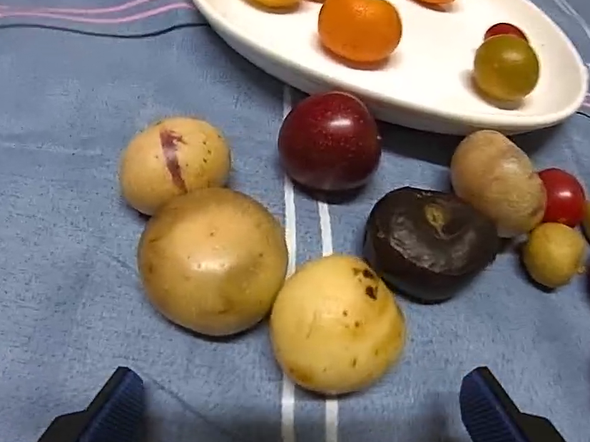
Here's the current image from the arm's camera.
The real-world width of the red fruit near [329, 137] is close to 0.037m.
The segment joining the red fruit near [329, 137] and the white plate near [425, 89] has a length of 0.098m.
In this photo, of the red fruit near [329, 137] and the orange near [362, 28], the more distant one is the orange.
